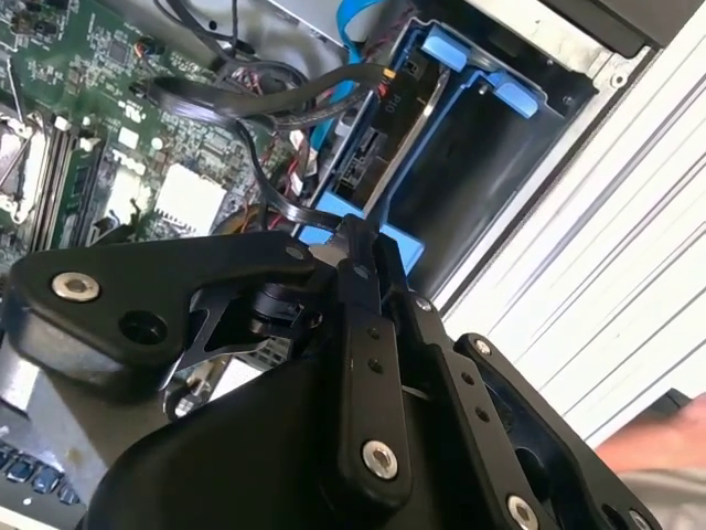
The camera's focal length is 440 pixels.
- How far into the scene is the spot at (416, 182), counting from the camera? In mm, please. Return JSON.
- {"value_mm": 317}
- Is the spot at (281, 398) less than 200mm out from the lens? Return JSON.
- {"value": true}
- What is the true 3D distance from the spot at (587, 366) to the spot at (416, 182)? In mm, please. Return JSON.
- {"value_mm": 233}
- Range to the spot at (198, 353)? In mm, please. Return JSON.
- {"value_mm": 95}
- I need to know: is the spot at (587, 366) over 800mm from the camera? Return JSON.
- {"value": false}
